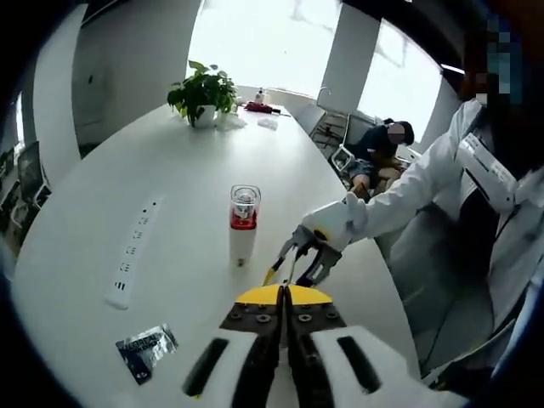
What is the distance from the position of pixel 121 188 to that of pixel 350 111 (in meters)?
2.76

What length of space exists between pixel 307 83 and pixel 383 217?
2.38 meters

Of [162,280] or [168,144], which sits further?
[168,144]

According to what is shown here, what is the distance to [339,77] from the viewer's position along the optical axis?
189.3 cm

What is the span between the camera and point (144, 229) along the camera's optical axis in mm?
321

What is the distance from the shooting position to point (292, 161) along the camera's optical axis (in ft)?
2.26

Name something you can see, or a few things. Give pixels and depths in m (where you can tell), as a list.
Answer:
- table [170,170]: 0.499 m
- potted plant [204,92]: 0.669 m
- red-banded bottle [243,223]: 0.235 m
- sachet [145,349]
- power strip [131,255]: 0.265 m

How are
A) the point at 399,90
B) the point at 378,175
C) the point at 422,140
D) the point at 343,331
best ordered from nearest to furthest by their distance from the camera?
the point at 343,331 → the point at 378,175 → the point at 399,90 → the point at 422,140

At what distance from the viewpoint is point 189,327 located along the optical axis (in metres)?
0.21

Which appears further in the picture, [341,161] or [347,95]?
[347,95]

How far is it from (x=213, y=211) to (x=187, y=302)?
224mm

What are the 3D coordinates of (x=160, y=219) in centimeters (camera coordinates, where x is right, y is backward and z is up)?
(-26.5, -35.2, -3.6)

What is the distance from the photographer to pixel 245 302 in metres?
0.09

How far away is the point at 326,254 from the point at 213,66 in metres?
1.02

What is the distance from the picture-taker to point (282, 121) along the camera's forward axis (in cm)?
118.5

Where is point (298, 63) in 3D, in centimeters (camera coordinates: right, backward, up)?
(30.6, -179.3, 183.5)

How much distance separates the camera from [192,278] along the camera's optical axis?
0.905 feet

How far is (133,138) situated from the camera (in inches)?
25.21
